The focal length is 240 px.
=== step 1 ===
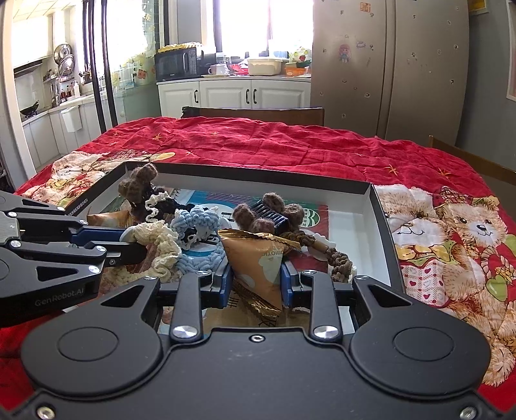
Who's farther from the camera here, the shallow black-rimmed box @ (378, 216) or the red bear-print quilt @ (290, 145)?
The red bear-print quilt

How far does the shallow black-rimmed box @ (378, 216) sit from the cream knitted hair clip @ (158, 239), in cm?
19.0 cm

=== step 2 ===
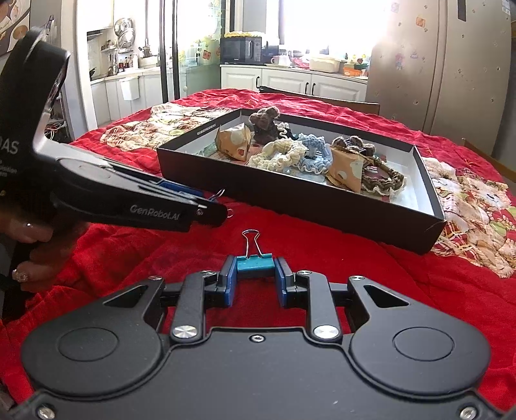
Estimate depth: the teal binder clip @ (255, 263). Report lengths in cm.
13.3 cm

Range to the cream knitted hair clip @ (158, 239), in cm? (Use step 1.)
17.1 cm

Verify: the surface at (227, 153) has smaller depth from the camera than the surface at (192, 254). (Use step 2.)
No

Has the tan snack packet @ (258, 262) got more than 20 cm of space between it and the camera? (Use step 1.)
No

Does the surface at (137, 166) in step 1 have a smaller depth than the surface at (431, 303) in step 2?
No

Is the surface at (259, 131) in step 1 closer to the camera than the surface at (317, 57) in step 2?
Yes

